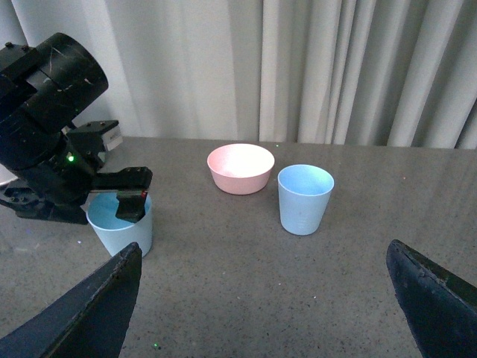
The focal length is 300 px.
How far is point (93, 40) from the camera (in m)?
0.617
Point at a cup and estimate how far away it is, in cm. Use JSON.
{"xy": [305, 186], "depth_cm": 45.8}
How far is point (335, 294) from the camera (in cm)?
35.7
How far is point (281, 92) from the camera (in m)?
0.624
